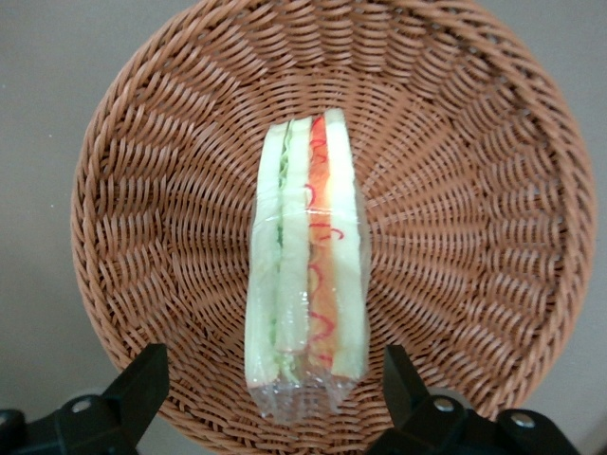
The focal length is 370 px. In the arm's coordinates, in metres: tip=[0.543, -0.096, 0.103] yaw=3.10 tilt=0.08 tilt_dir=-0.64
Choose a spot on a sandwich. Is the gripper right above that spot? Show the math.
Sandwich: pixel (306, 264)
Going straight down, the gripper lands at: (278, 350)
Gap right in the image ≈ 0.013 m
Gap up in the image ≈ 0.039 m
Image right, in the arm's axes = (cos(yaw), sin(yaw)) = (cos(3.10), sin(3.10)) = (-0.999, 0.042)
Image up, in the arm's axes = (-sin(yaw), cos(yaw)) = (-0.042, -0.999)
Move = gap right × image right + gap up × image up = 0.013 × (-0.999, 0.042) + 0.039 × (-0.042, -0.999) = (-0.015, -0.038) m
Target = tip + move = (0.543, -0.096) + (-0.015, -0.038) = (0.528, -0.134) m
Length of the move = √((-0.015)² + (-0.038)²) = 0.041 m
Lined up (within 0.02 m)? 0.041 ≥ 0.02, so no
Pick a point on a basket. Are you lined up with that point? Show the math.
Basket: pixel (456, 189)
Going straight down, the gripper lands at: (278, 350)
Gap right in the image ≈ 0.104 m
Gap up in the image ≈ 0.069 m
Image right, in the arm's axes = (cos(yaw), sin(yaw)) = (cos(3.10), sin(3.10)) = (-0.999, 0.042)
Image up, in the arm's axes = (-sin(yaw), cos(yaw)) = (-0.042, -0.999)
Move = gap right × image right + gap up × image up = 0.104 × (-0.999, 0.042) + 0.069 × (-0.042, -0.999) = (-0.107, -0.065) m
Target = tip + move = (0.543, -0.096) + (-0.107, -0.065) = (0.436, -0.161) m
Length of the move = √((-0.107)² + (-0.065)²) = 0.125 m
Lined up (within 0.02 m)? 0.125 ≥ 0.02, so no
